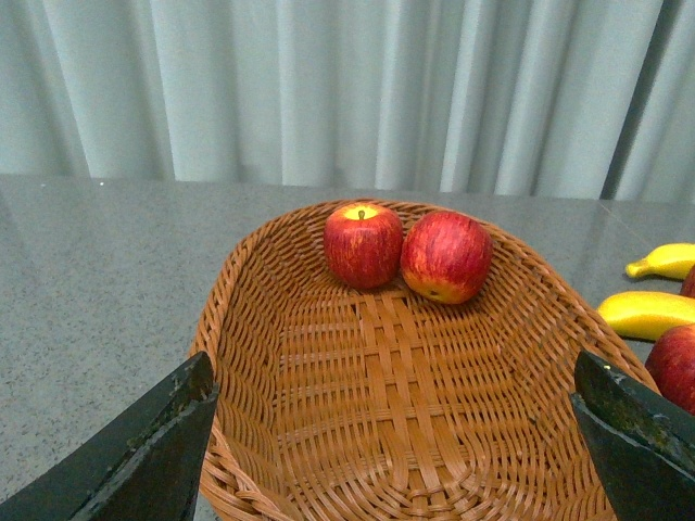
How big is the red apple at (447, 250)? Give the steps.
Real size: about 6.8 cm
Endpoints: (432, 298), (460, 214)
Apparent size = sqrt((460 - 432)^2 + (298 - 214)^2) = 89 px
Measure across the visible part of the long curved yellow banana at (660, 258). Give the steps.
Real size: about 3.1 cm
Endpoints: (660, 245), (660, 275)
Apparent size = 275 - 245 = 30 px
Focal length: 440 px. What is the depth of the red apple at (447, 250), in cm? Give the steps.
Distance = focal length * real size / apparent size = 440 * 6.8 / 89 = 33.6 cm
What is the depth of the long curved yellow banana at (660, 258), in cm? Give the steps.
Distance = focal length * real size / apparent size = 440 * 3.1 / 30 = 45.5 cm
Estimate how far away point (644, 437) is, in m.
0.08
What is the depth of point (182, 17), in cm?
55.2
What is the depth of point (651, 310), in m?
0.34
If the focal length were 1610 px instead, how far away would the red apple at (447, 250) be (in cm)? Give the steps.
Distance = focal length * real size / apparent size = 1610 * 6.8 / 89 = 123.0 cm
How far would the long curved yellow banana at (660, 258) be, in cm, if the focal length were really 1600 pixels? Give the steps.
Distance = focal length * real size / apparent size = 1600 * 3.1 / 30 = 165.3 cm
